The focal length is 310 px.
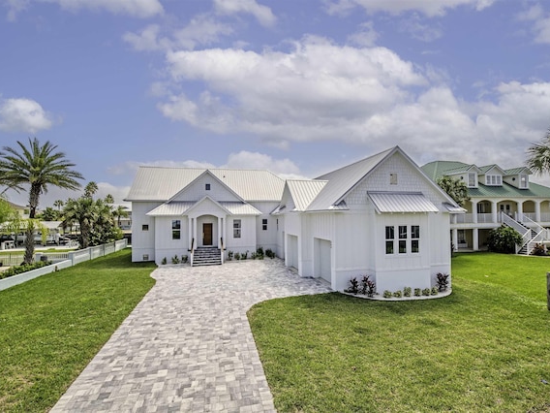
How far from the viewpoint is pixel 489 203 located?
1314 inches

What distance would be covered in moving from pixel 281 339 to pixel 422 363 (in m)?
3.71

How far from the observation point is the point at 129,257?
2814 centimetres

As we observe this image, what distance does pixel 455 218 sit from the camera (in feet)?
101

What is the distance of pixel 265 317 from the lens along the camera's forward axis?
10755 mm

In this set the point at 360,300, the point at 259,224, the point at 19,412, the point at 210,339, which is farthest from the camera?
the point at 259,224

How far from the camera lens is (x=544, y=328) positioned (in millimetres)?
9541

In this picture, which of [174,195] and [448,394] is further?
[174,195]

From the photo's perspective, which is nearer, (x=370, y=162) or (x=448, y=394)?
(x=448, y=394)

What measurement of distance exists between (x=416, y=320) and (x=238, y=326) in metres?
6.08

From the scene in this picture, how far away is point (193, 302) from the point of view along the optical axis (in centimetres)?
1276

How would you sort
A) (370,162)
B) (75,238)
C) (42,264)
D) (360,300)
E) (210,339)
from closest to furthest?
(210,339) < (360,300) < (370,162) < (42,264) < (75,238)

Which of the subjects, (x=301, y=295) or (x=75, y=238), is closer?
(x=301, y=295)

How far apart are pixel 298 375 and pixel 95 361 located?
16.6 feet

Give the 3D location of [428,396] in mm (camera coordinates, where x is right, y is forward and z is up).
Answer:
(3080, 6064, -3795)

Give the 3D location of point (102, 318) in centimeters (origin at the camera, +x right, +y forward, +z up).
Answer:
(-598, 1081, -388)

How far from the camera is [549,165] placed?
12.7 m

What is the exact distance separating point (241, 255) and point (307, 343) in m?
17.1

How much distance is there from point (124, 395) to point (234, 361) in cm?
246

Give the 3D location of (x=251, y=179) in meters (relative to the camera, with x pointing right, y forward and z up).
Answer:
(-2.32, 30.47, 2.63)

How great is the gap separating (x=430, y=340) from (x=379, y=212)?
5823 millimetres

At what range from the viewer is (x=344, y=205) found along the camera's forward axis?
549 inches

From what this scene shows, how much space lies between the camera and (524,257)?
25.6 metres
